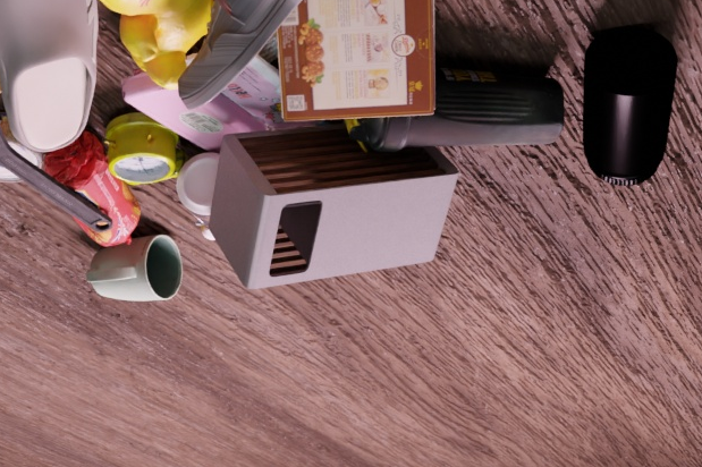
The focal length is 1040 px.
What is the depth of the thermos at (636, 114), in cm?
109.3
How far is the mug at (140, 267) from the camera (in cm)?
135.9
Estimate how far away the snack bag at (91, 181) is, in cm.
121.7
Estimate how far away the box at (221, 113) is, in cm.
108.3
